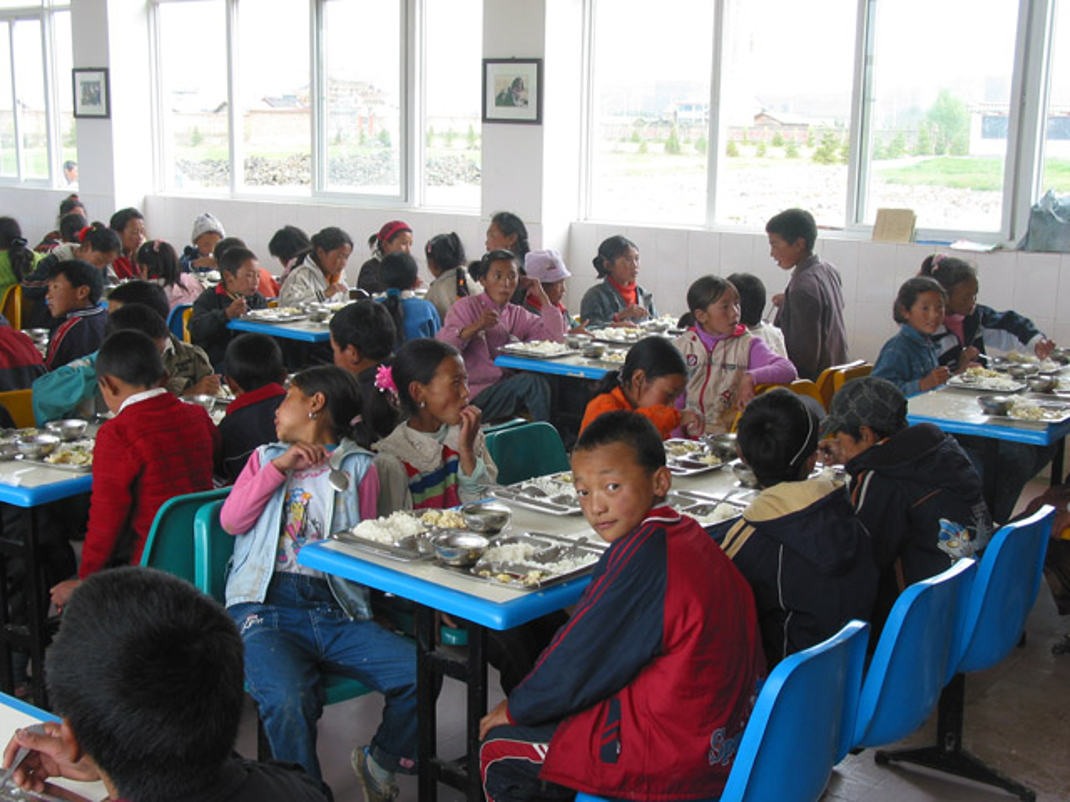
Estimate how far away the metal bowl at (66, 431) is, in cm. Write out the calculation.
Opposite edges: (45, 430), (86, 430)
True size ≈ 14.3 cm
Size in the image = 86 − 45 = 41 px
Focal length ≈ 1160 px
Depth = focal length × true size / size in the image = 1160 × 14.3 / 41 = 404.6 cm
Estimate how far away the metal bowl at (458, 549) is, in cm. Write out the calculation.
Opposite edges: (432, 543), (490, 543)
True size ≈ 13.5 cm
Size in the image = 490 − 432 = 58 px
Depth = focal length × true size / size in the image = 1160 × 13.5 / 58 = 270.0 cm
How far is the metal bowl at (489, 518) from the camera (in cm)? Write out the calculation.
Opposite edges: (461, 515), (511, 515)
True size ≈ 12.8 cm
Size in the image = 511 − 461 = 50 px
Depth = focal length × true size / size in the image = 1160 × 12.8 / 50 = 297.0 cm
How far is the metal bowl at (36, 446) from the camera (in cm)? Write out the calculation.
Opposite edges: (18, 448), (60, 443)
True size ≈ 13.6 cm
Size in the image = √((60 − 18)² + (448 − 443)²) = 42 px
Depth = focal length × true size / size in the image = 1160 × 13.6 / 42 = 375.6 cm
